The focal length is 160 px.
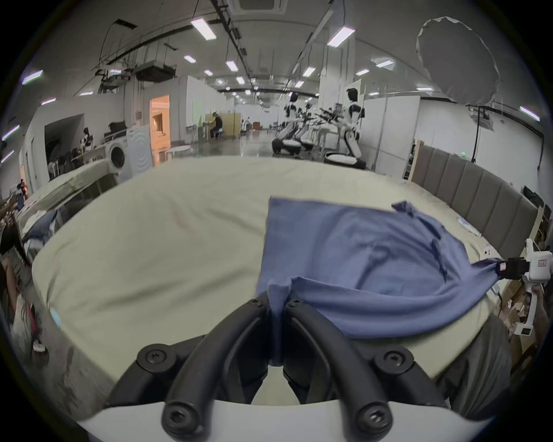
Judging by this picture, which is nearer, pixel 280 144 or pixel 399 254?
pixel 399 254

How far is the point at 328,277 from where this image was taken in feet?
0.78

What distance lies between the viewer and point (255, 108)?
638.4cm

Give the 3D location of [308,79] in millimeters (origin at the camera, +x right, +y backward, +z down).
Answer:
(1496, -5768, -6781)

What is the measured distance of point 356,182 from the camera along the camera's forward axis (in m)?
0.73

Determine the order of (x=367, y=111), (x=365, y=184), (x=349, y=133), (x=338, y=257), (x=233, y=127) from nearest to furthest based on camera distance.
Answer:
(x=338, y=257) → (x=365, y=184) → (x=349, y=133) → (x=367, y=111) → (x=233, y=127)

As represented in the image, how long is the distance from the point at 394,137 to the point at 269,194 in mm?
3353

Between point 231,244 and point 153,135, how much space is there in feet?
27.50

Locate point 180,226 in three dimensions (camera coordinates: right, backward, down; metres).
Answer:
(-0.215, -0.327, 0.010)

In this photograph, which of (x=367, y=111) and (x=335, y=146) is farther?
(x=335, y=146)

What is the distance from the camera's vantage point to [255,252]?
0.912 ft

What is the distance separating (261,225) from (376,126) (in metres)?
4.06

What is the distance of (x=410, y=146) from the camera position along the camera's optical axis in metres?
1.99

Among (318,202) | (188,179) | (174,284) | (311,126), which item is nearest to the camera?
(174,284)

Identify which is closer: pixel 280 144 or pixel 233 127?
pixel 280 144

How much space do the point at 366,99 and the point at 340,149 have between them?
1.76m

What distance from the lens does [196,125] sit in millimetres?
5918

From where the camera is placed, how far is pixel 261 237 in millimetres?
315

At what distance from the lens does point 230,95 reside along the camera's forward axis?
19.749ft

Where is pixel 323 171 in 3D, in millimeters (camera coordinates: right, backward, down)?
(256, -848, -278)

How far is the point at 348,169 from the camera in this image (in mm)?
991

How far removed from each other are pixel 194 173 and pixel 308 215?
0.56 metres

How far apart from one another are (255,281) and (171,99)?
26.798ft
